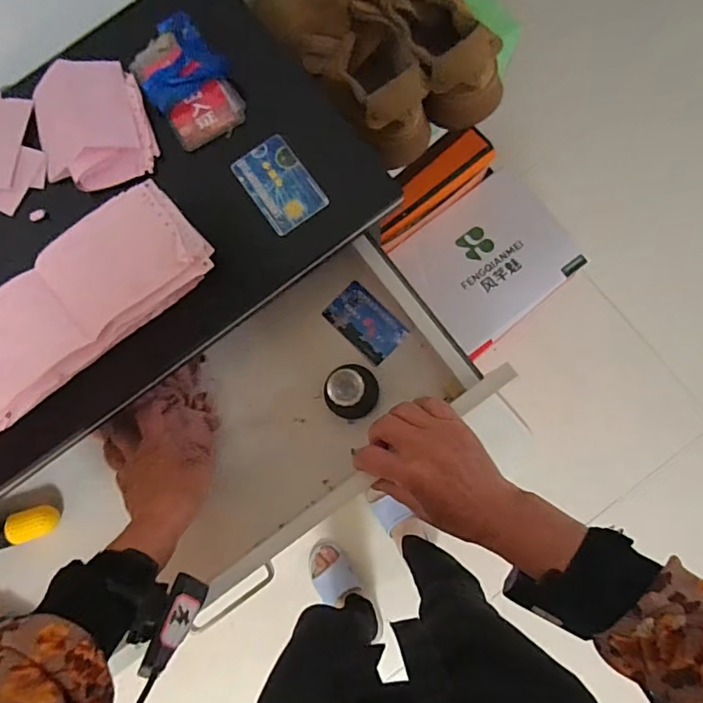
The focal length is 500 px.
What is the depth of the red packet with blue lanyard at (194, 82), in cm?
47.5
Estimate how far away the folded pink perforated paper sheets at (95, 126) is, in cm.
47.0
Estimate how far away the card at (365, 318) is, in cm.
54.9
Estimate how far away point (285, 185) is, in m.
0.457
